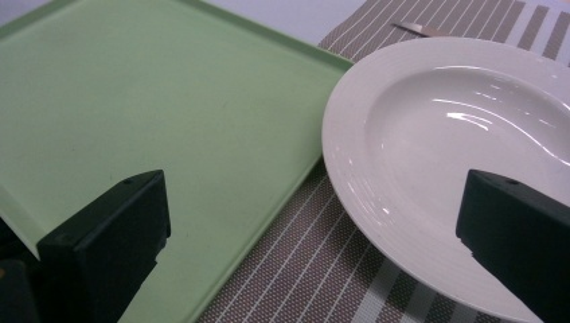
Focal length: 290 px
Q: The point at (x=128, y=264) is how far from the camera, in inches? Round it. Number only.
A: 3
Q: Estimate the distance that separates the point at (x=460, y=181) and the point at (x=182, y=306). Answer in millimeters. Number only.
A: 203
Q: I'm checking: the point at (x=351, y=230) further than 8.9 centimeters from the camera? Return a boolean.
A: True
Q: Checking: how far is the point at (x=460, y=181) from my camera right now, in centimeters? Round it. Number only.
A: 21
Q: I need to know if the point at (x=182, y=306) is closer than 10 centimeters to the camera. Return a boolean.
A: False
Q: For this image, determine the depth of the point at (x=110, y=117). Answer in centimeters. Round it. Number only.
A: 25
